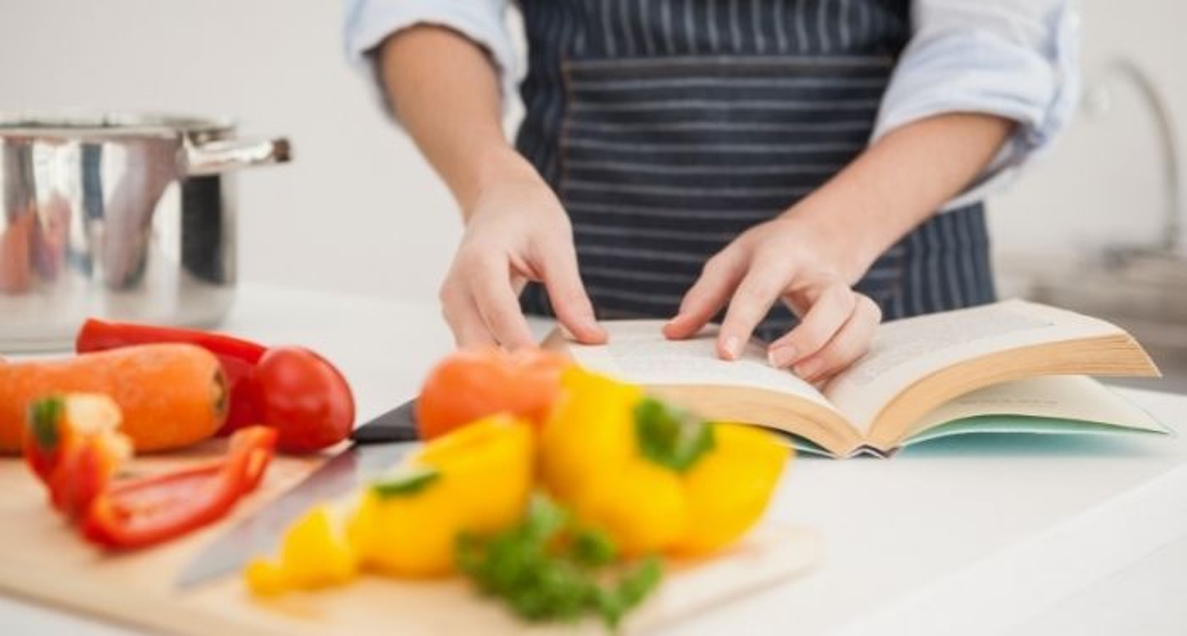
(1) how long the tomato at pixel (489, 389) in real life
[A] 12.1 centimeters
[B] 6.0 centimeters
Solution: [B] 6.0 centimeters
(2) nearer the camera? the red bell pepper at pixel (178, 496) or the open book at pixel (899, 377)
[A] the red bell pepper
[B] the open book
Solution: [A] the red bell pepper
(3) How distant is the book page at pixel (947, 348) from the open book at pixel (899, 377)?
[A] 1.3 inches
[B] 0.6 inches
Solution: [A] 1.3 inches
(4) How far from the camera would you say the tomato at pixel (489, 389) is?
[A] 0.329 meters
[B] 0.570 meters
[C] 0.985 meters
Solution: [C] 0.985 meters
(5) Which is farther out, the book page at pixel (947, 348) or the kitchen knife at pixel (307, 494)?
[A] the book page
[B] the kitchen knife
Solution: [A] the book page
